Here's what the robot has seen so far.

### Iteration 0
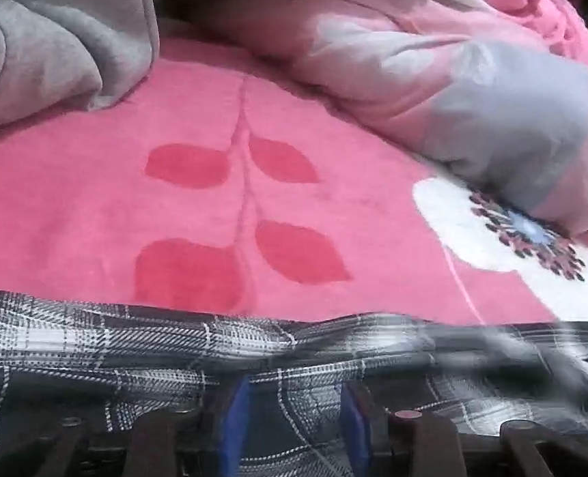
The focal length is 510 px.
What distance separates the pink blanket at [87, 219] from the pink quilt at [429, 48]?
around 12.1 in

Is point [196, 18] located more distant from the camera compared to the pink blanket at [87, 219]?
yes


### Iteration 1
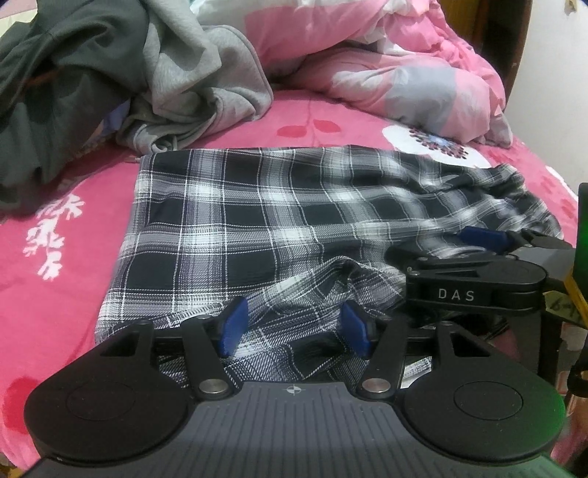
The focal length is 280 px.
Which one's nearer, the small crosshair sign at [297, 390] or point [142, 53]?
the small crosshair sign at [297, 390]

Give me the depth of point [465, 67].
around 25.9 in

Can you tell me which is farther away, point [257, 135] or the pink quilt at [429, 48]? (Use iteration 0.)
the pink quilt at [429, 48]

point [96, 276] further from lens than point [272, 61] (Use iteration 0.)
no

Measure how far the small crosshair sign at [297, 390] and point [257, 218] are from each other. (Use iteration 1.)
around 6.4 in

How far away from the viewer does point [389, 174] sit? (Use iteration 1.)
around 10.4 in

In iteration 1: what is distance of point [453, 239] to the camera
around 9.2 in

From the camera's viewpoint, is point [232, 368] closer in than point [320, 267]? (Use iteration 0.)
yes

